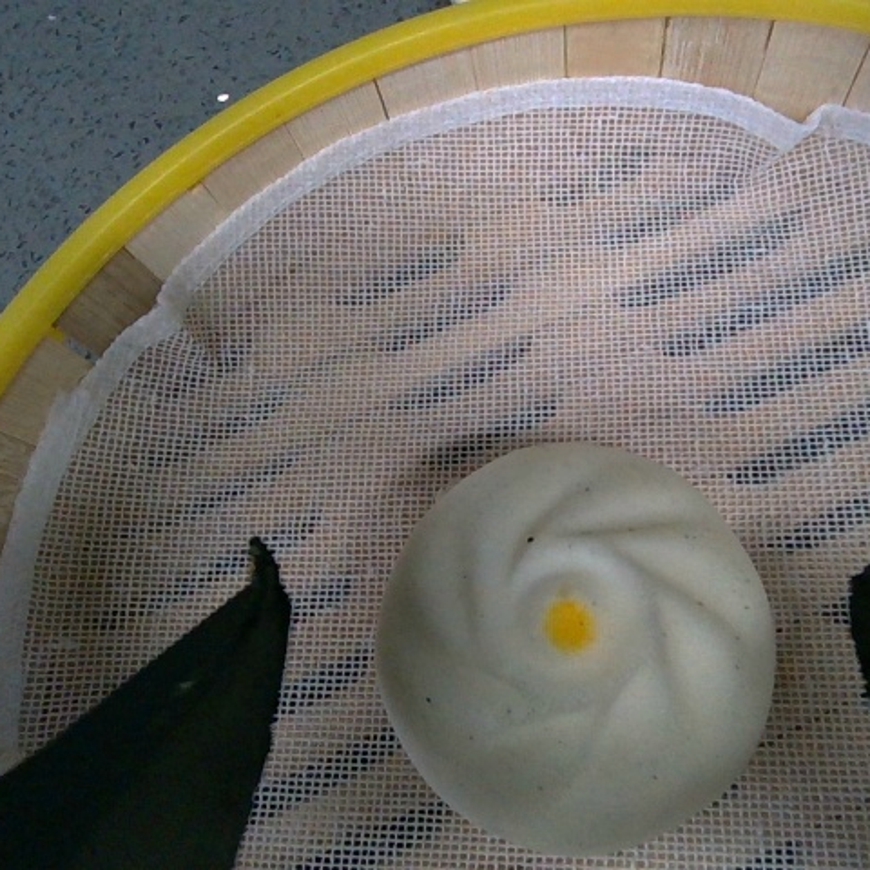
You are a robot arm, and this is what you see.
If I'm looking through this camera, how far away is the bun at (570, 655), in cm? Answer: About 8.6 cm from the camera.
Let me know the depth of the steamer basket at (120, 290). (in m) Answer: Maybe 0.123 m.
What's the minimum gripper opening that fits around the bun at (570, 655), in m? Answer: My estimate is 0.053 m.
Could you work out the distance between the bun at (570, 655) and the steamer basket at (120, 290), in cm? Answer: Best guess: 9.6 cm.
